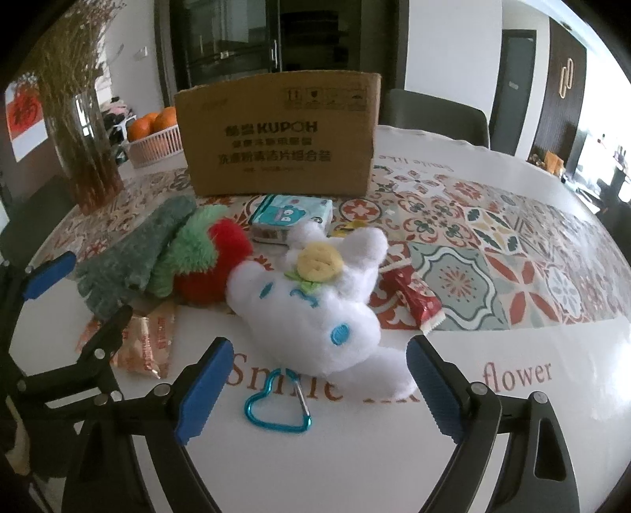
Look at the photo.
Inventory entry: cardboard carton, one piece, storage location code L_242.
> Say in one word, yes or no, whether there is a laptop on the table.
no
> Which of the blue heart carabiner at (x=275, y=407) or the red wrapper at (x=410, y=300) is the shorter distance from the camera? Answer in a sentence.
The blue heart carabiner is the nearer one.
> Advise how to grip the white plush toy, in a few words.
gently, around its soft body
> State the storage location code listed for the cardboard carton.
L_242
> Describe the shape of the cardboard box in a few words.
rectangular box shape
